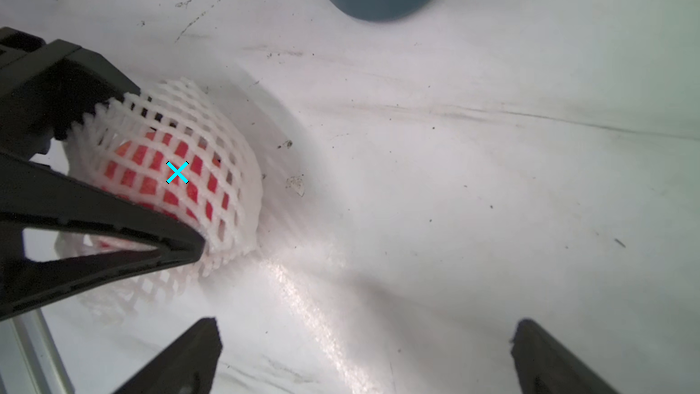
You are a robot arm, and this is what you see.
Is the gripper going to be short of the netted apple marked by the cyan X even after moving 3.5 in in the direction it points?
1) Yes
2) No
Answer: 2
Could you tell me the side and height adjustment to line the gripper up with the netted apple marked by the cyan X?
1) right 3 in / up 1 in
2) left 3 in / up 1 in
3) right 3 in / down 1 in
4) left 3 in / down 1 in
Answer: 2
